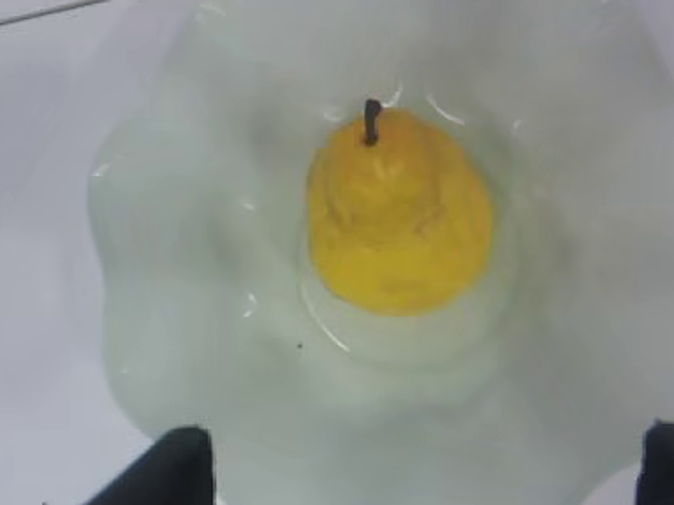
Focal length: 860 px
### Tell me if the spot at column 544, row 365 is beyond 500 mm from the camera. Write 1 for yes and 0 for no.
0

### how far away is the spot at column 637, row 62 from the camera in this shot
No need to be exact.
about 29 cm

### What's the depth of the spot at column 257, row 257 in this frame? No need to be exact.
about 34 cm

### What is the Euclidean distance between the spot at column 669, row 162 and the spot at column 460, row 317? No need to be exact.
about 10 cm

